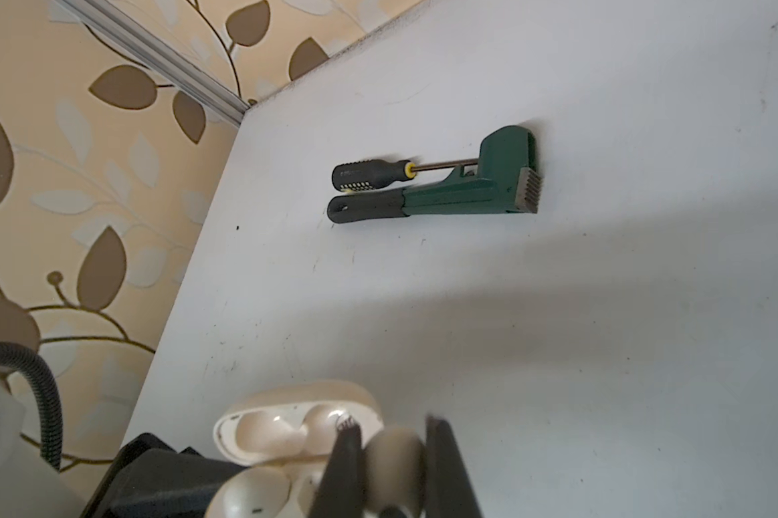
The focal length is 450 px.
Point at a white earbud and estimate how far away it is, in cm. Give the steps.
Location: (257, 491)
Edges: (233, 477), (273, 517)
Span in the image = sqrt((273 - 233)^2 + (517 - 477)^2) = 57 px
Physical span ≈ 1.7 cm
Depth = focal length * physical span / span in the image = 450 * 1.7 / 57 = 13.4 cm
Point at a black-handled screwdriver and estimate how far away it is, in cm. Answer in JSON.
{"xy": [356, 176], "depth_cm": 43.0}
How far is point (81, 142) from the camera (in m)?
0.648
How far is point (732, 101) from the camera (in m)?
0.257
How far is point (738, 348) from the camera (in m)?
0.207
